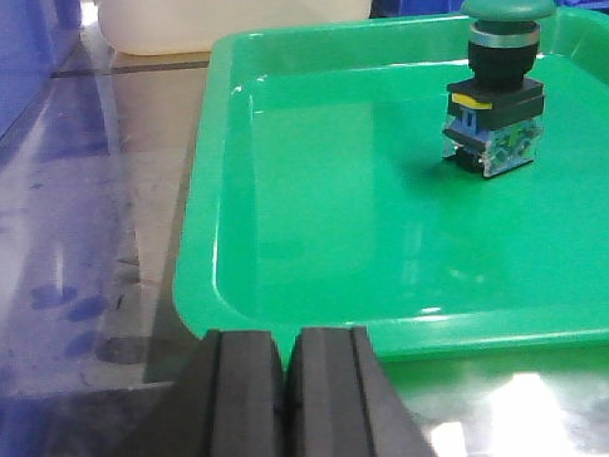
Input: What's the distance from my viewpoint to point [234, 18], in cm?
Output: It's roughly 47.4 centimetres from the lens.
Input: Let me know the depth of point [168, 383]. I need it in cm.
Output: 18.9 centimetres, roughly.
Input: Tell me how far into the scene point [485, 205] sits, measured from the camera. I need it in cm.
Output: I'd estimate 27.0 centimetres.
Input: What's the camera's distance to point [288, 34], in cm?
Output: Around 42.0 centimetres.
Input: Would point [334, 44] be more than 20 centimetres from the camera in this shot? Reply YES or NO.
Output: YES
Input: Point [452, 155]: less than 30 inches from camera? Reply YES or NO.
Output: YES
